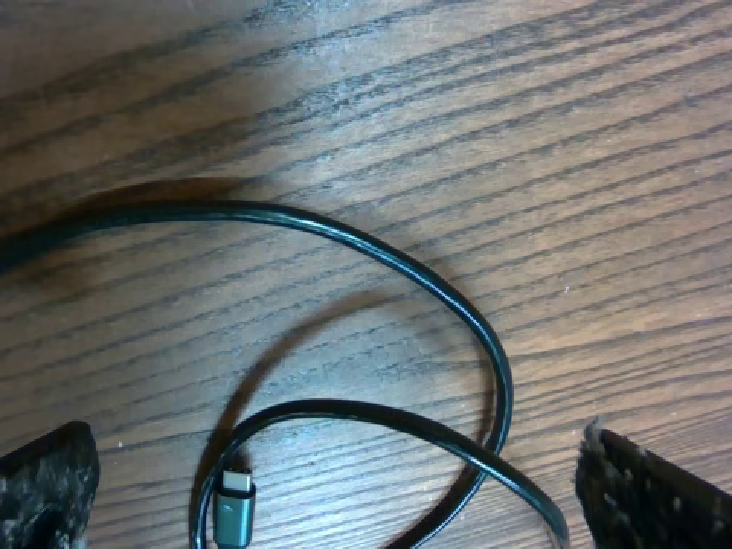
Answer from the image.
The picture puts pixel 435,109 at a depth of twelve centimetres.
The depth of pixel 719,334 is eighteen centimetres.
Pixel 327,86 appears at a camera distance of twelve centimetres.
